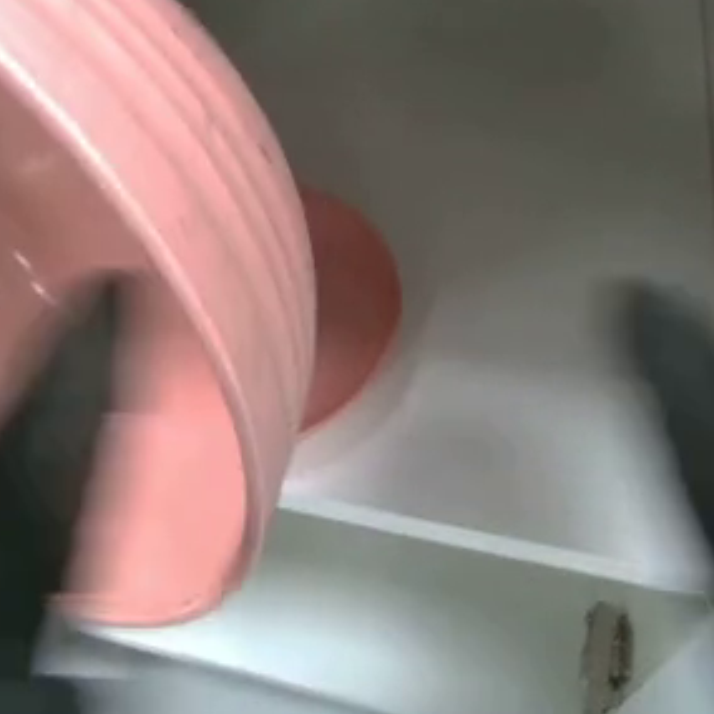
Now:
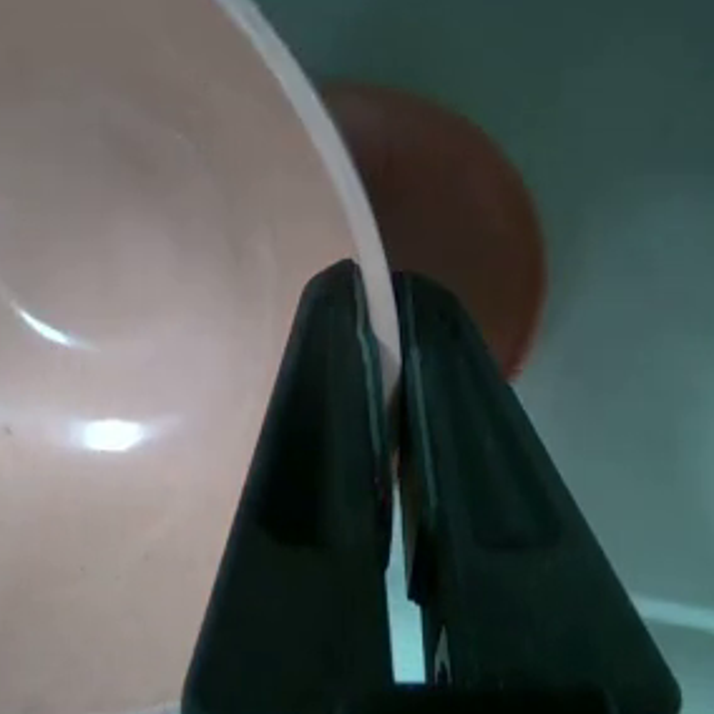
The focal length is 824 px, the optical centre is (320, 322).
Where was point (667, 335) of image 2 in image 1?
[474, 370]
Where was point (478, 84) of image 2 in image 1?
[370, 192]
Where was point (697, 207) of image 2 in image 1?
[505, 290]
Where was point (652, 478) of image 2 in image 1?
[452, 457]
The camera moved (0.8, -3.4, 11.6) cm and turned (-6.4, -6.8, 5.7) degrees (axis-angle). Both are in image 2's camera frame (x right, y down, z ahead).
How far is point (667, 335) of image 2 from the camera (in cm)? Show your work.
Match in image 1: (474, 370)
Lens distortion: small
Without the rotation = (474, 370) rotated by (6.4, 6.8, -5.7) degrees = (578, 257)
Disparity in x = 578 - 667 = -89 px
Pixels from centre = 578 - 320 = 258 px
Depth = (focal length * move right - pixels from centre * move ahead) / disparity = (824 * 0.8 - 258 * 11.6) / (-89) = (659.2 - 2992.8) / (-89) = -2333.6 / (-89) = 26.2 cm
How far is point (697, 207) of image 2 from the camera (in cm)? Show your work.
Match in image 1: (505, 290)
Lens distortion: small
Without the rotation = (505, 290) rotated by (6.4, 6.8, -5.7) degrees = (605, 170)
Disparity in x = 605 - 697 = -92 px
Pixels from centre = 605 - 320 = 285 px
Depth = (focal length * move right - pixels from centre * move ahead) / disparity = (824 * 0.8 - 285 * 11.6) / (-92) = (659.2 - 3306) / (-92) = -2646.8 / (-92) = 28.8 cm
